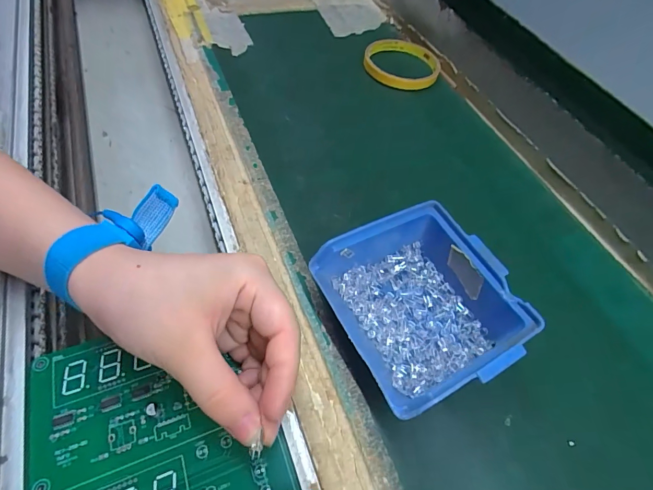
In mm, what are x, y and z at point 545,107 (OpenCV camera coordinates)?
(182, -114, 314)

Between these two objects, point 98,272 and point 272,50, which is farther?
point 272,50

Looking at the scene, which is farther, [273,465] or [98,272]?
[273,465]

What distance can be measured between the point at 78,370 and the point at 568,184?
0.382m

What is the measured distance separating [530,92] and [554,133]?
4.0 centimetres

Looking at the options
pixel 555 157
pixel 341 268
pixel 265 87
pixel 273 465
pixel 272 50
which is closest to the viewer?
pixel 273 465

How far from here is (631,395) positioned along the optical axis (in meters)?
0.232

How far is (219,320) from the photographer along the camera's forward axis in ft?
0.603

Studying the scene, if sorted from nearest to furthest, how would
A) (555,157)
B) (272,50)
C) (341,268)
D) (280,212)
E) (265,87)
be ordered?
(341,268), (280,212), (555,157), (265,87), (272,50)

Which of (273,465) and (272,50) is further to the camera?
(272,50)

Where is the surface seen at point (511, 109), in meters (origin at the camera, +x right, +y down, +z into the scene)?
(0.170, -0.124, 0.346)

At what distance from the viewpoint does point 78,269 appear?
7.19 inches

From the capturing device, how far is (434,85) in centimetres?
40.4

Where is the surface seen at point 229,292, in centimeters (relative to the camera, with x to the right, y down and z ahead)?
(-4.7, 2.3, 18.2)

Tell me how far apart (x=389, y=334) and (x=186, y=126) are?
10.42 inches

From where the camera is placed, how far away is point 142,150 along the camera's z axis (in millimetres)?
496

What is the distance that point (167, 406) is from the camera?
8.46 inches

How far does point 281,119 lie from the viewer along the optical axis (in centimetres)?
34.9

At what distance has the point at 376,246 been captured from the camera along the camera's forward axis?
246 millimetres

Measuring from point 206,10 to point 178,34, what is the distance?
7.5 centimetres

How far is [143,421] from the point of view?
8.30 inches

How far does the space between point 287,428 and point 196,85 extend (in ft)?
1.043

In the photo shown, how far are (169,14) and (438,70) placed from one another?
1.047ft
